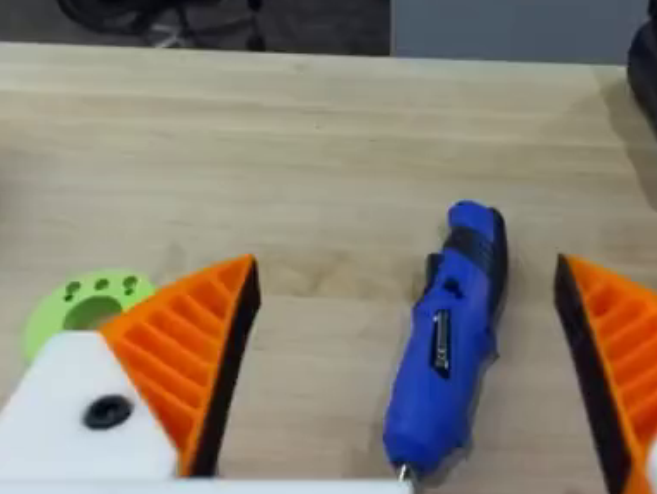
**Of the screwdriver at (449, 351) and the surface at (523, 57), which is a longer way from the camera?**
The surface at (523, 57) is further.

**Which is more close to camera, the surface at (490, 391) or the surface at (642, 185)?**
The surface at (490, 391) is closest.

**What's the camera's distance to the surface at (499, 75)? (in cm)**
62.3 cm from the camera.

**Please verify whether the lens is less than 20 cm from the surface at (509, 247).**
Nope

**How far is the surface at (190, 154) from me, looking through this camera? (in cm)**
I'd estimate 57.7 cm.

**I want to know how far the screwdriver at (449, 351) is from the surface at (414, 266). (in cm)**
Roughly 11.1 cm.

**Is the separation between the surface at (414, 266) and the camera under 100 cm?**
Yep

